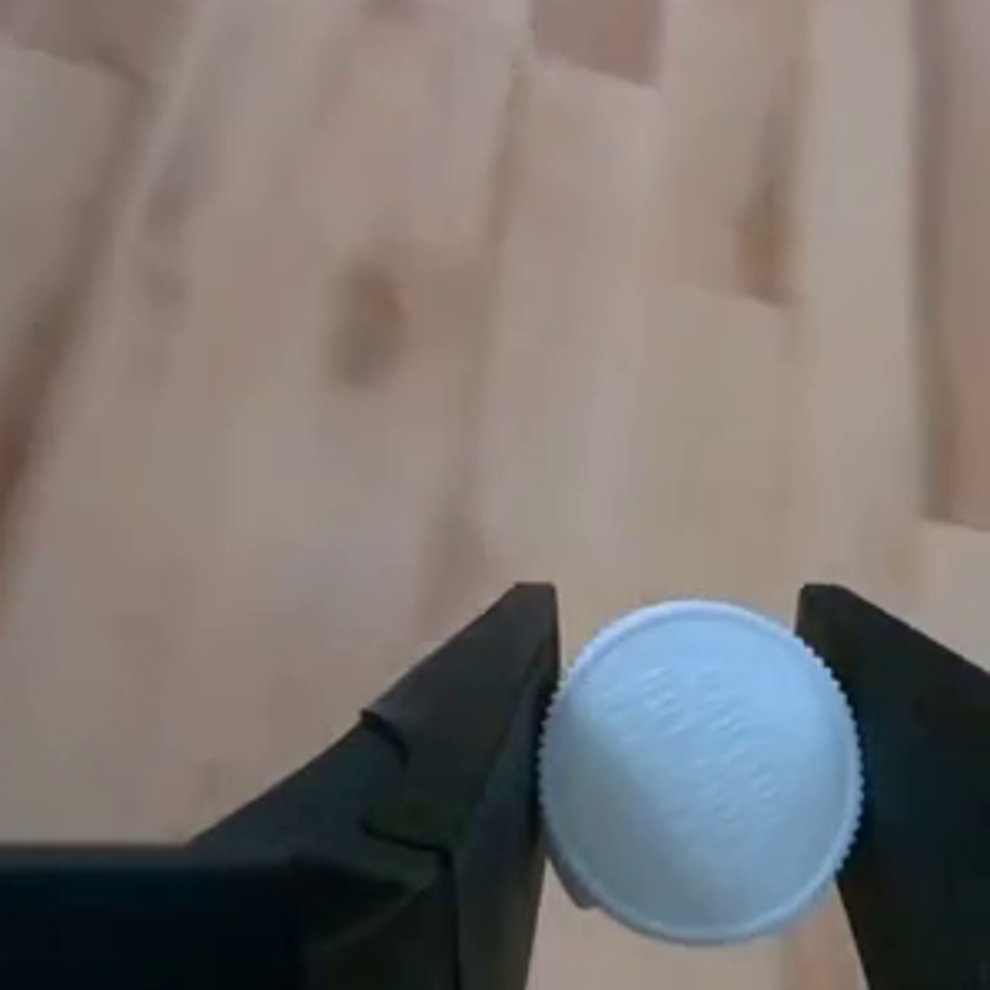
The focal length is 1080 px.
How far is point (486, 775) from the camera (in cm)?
6.8
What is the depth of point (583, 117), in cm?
31.5
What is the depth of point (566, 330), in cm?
28.9
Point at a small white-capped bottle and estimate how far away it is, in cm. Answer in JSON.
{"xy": [699, 769], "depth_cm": 8.4}
